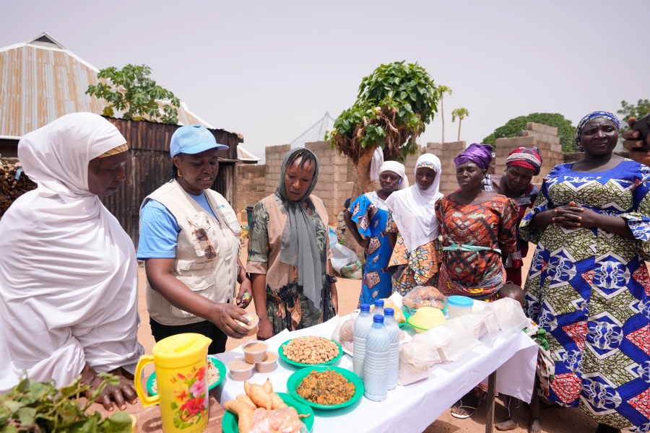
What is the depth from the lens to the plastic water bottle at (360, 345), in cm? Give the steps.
Opposite edges: (366, 304), (354, 372)
Physical span parallel to the image plane ≈ 29.8 cm
Span in the image = √((366 - 354)² + (372 - 304)²) = 69 px
Focal length ≈ 360 px
Distance = focal length · physical span / span in the image = 360 · 29.8 / 69 = 155.5 cm
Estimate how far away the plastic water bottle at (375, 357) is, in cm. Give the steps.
Opposite edges: (377, 314), (375, 401)
Physical span parallel to the image plane ≈ 34.8 cm
Span in the image = √((377 - 375)² + (401 - 314)²) = 87 px
Distance = focal length · physical span / span in the image = 360 · 34.8 / 87 = 144.0 cm
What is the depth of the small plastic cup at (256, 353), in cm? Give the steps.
Opposite edges: (243, 349), (267, 349)
Physical span parallel to the image plane ≈ 11.1 cm
Span in the image = 267 - 243 = 24 px
Distance = focal length · physical span / span in the image = 360 · 11.1 / 24 = 166.5 cm
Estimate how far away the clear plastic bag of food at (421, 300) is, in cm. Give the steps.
Opposite edges: (402, 301), (446, 296)
Physical span parallel to the image plane ≈ 29.2 cm
Span in the image = √((446 - 402)² + (301 - 296)²) = 44 px
Distance = focal length · physical span / span in the image = 360 · 29.2 / 44 = 238.9 cm
